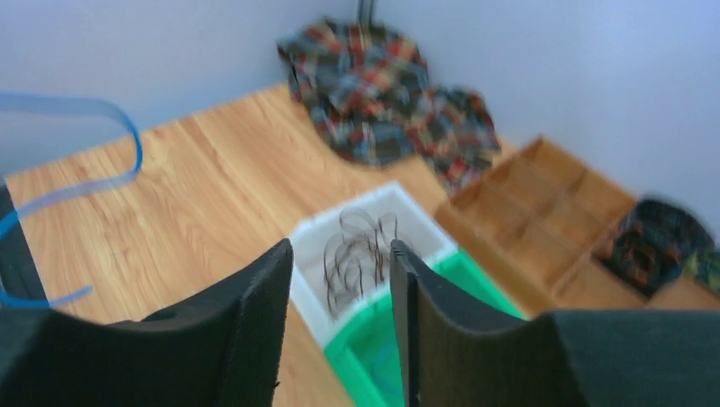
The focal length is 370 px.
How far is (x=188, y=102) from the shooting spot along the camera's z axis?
66.5 cm

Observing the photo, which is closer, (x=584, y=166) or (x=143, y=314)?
(x=143, y=314)

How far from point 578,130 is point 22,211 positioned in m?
0.804

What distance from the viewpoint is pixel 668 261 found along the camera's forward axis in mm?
451

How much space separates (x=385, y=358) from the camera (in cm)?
40.0

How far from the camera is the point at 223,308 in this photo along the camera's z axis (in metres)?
0.078

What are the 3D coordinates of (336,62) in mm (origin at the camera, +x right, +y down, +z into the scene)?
(-37, -259, 676)

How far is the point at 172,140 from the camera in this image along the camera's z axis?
0.590 meters

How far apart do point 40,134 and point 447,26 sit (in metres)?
0.692

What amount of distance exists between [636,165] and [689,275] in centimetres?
16.3

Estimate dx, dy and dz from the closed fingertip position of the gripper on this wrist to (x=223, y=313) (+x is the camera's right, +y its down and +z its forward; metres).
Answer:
(-0.022, 0.004, -0.074)

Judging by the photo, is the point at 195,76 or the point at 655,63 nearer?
the point at 655,63

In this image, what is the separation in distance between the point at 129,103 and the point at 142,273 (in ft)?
1.048

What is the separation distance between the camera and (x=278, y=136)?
621 millimetres

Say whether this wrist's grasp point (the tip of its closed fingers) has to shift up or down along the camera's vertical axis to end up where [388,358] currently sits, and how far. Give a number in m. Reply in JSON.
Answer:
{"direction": "down", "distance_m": 0.153}

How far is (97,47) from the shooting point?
1.718 feet

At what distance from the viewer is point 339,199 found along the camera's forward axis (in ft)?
1.789

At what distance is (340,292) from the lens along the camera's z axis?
1.455ft

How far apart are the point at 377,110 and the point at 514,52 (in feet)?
0.794

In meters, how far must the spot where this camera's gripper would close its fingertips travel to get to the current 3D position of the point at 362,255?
0.331

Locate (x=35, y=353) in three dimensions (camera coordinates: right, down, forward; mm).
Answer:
(-30, 14, 34)

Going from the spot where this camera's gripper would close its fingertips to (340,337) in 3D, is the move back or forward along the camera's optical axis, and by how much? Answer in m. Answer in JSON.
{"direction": "forward", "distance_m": 0.212}

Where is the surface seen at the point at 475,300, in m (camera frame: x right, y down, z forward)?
(0.028, 0.023, 0.086)

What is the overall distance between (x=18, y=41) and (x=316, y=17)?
47.2cm

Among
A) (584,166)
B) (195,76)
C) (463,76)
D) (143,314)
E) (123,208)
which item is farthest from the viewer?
(463,76)

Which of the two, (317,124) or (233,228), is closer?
(233,228)

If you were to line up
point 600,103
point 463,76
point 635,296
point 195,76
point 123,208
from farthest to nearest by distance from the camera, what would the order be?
point 463,76, point 195,76, point 600,103, point 123,208, point 635,296
